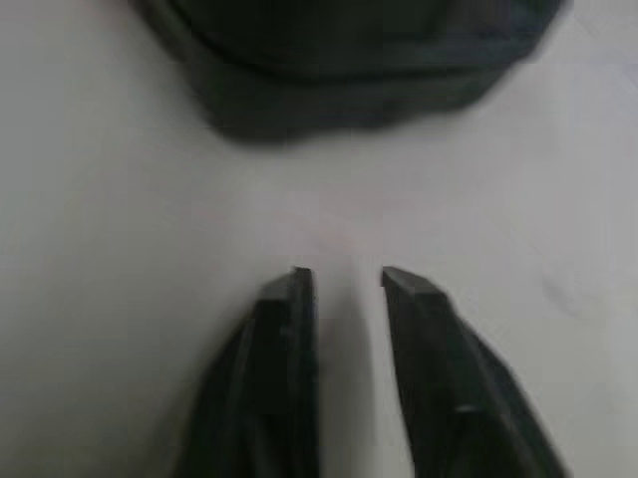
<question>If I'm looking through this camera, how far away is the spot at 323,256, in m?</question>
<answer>0.113 meters</answer>
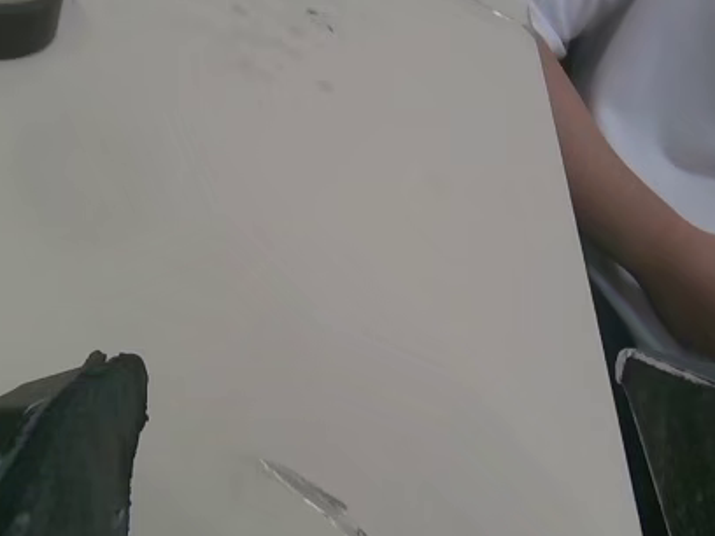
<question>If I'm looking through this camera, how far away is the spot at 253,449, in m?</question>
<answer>0.163 meters</answer>
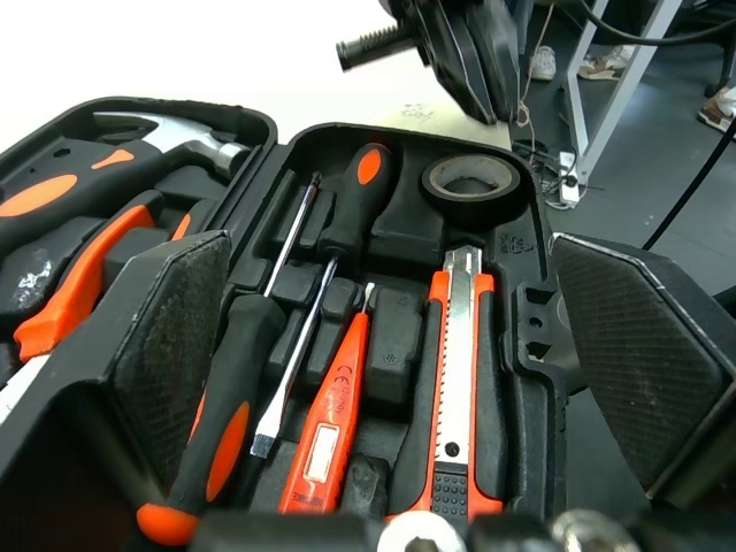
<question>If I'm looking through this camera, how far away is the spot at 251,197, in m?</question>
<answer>0.224 meters</answer>
